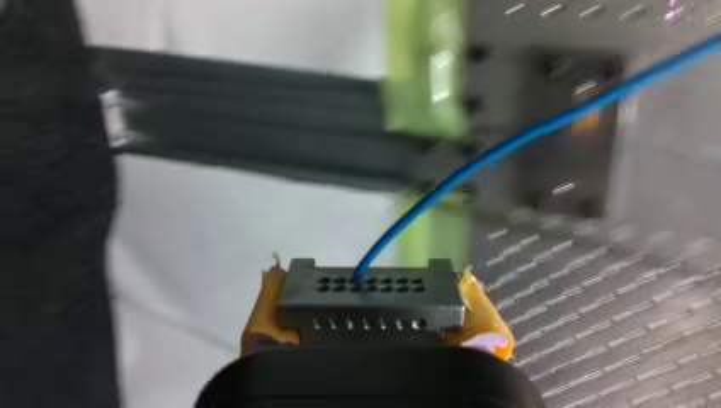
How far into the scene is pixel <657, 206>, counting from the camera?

Approximately 11.5 in.

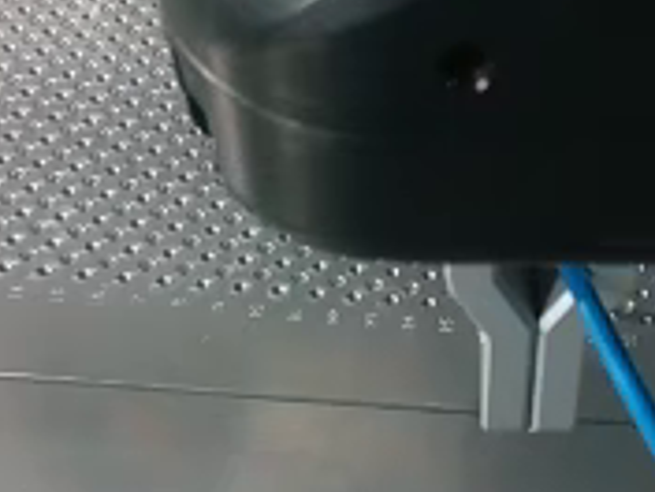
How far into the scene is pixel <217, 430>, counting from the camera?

Approximately 21.3 in.

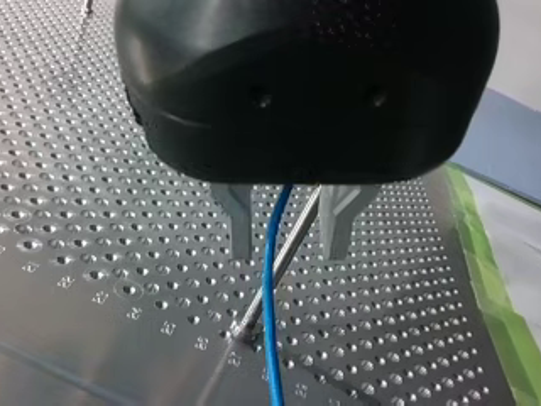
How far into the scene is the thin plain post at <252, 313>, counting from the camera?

Approximately 11.4 in.

